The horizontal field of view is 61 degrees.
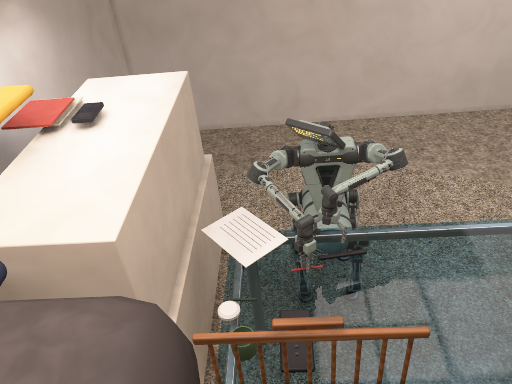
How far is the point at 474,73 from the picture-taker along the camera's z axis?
4252mm

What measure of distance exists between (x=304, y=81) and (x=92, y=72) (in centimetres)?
201.0

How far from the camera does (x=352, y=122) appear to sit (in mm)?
4530

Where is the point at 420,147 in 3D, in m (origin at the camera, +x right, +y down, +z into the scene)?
(1.531, -0.414, 4.014)

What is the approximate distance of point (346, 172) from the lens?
2.218 meters

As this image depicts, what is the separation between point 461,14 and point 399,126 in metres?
1.131

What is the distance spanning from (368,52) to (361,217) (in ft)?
5.879

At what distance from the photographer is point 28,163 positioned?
1.816m

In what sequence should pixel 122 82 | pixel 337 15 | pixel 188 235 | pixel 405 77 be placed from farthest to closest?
pixel 405 77, pixel 337 15, pixel 122 82, pixel 188 235

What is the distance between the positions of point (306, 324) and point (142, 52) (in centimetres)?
364.2

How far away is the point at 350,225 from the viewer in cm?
236.1

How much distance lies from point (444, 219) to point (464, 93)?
6.039 feet

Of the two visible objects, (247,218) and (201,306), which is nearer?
(247,218)

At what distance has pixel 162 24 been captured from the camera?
4.063 metres

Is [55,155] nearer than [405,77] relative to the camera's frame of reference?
Yes

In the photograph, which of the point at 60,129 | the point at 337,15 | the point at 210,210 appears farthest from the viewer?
the point at 337,15

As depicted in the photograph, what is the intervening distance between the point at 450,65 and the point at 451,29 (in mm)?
350

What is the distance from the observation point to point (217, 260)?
2.940 m

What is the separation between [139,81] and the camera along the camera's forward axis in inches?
97.61

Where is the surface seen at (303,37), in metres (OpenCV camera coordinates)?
(0.451, -1.468, 4.096)

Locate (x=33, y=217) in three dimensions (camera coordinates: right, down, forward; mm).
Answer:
(-774, 89, 1500)

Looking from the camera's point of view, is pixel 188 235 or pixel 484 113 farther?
pixel 484 113

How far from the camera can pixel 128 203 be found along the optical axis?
151.5 centimetres
